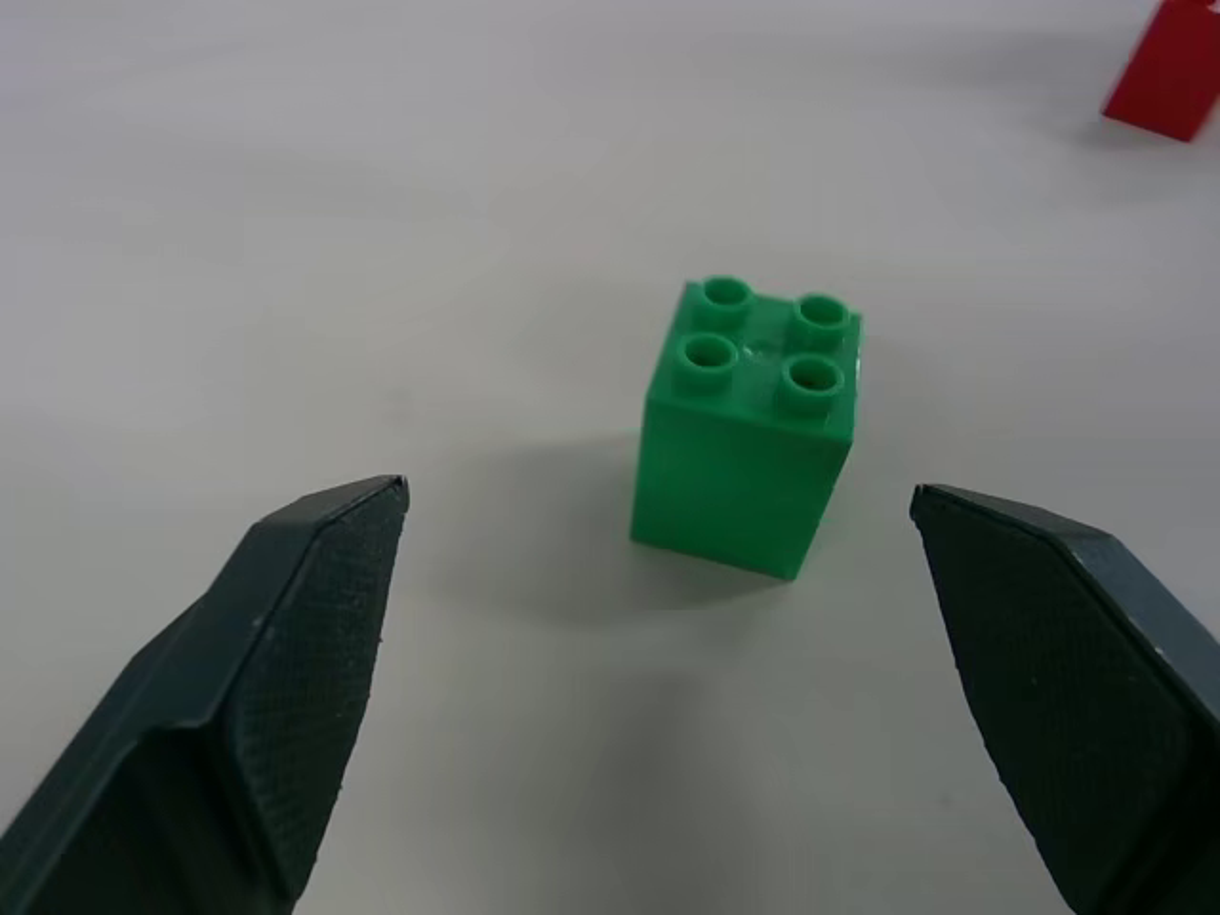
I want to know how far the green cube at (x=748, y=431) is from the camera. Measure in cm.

11.2

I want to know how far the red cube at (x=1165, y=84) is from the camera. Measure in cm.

24.1

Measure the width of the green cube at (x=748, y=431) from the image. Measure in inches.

1.2

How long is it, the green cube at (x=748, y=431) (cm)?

4.7

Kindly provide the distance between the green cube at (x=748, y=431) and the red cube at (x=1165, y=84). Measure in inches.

9.3

